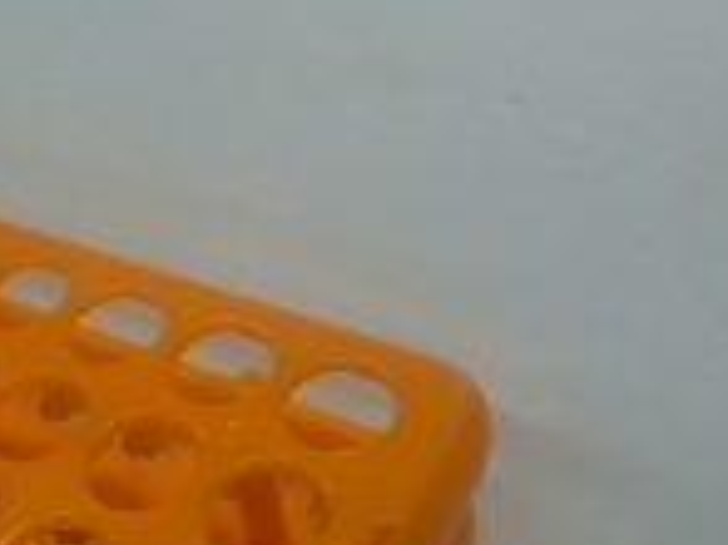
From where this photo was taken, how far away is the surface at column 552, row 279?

10.1 inches

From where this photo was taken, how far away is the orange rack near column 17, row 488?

6.4 inches

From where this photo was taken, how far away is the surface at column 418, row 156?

11.7 inches

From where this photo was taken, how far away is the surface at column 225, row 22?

14.4 inches

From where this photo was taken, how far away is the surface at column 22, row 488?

6.4 inches

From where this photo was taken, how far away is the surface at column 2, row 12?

15.4 inches

